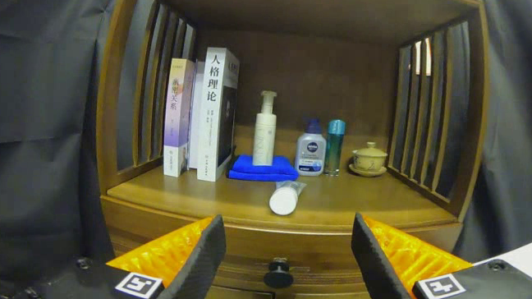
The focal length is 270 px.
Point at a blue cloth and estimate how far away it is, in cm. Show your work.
Location: (244, 171)
Edge pixels: (232, 167), (295, 169)
Size in pixels = √((295 − 232)² + (169 − 167)²) = 63 px
Actual size ≈ 12.0 cm
Depth = focal length × actual size / size in pixels = 270 × 12.0 / 63 = 51.4 cm
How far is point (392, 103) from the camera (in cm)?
66.6
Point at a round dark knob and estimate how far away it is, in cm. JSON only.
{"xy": [277, 278], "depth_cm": 25.1}
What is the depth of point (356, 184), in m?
0.514
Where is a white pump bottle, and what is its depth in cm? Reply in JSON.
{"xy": [266, 117], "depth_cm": 54.4}
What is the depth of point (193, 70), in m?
0.465
